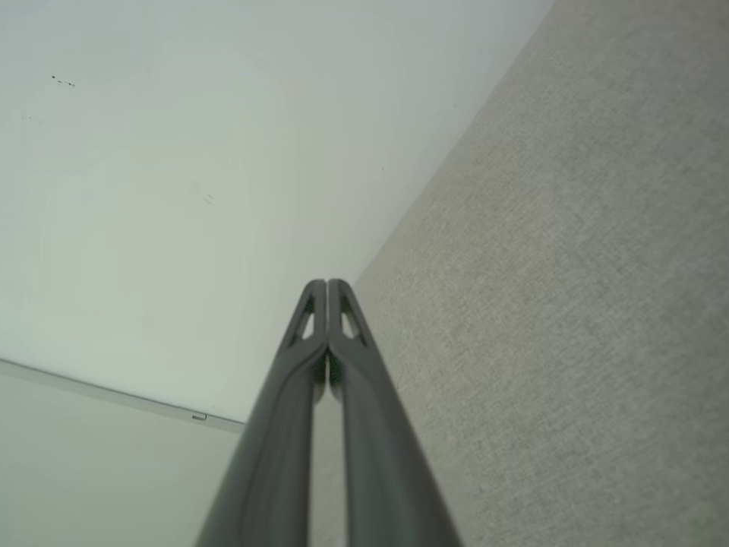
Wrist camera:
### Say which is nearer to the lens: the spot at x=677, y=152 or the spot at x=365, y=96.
the spot at x=677, y=152

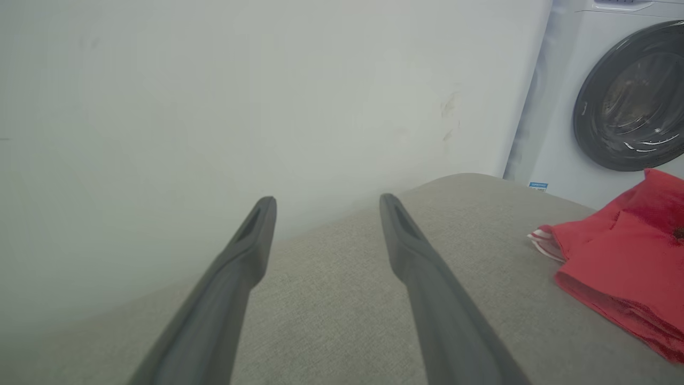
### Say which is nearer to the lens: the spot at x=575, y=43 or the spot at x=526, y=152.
the spot at x=575, y=43

